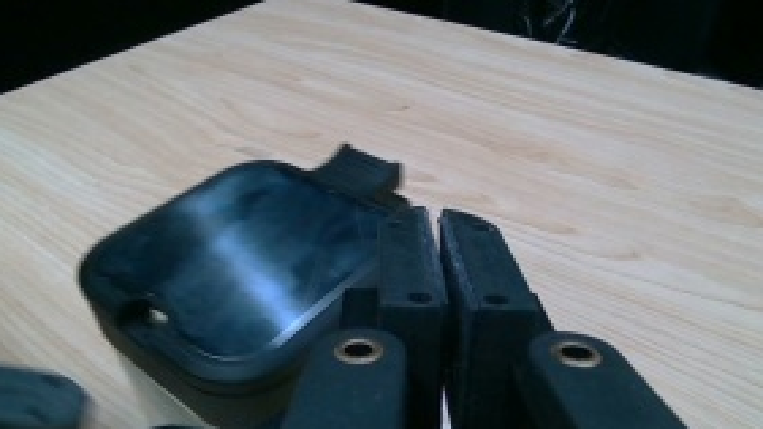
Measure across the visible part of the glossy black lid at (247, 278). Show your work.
Physical span ≈ 8.2 cm
Edges: (134, 343), (394, 195)
Span in the image = √((394 − 134)² + (343 − 195)²) = 299 px
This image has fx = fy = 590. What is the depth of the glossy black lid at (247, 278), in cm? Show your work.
Depth = focal length × physical span ÷ span in the image = 590 × 8.2 ÷ 299 = 16.2 cm
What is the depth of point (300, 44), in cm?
50.4
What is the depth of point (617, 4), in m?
1.655
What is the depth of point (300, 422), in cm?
5.9
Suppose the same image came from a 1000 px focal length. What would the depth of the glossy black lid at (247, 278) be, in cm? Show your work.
Depth = focal length × physical span ÷ span in the image = 1000 × 8.2 ÷ 299 = 27.4 cm
